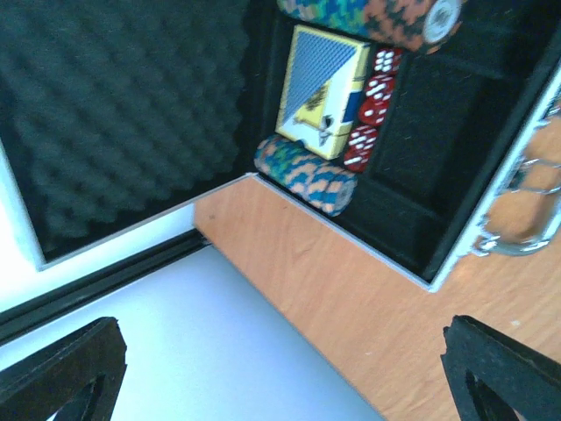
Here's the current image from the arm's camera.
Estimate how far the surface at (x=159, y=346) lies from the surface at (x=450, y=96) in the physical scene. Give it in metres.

0.455

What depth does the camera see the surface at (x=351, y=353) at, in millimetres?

397

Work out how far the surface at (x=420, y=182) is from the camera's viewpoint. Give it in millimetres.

264

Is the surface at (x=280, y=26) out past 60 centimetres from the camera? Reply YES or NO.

NO

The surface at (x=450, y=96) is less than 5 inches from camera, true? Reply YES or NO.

NO

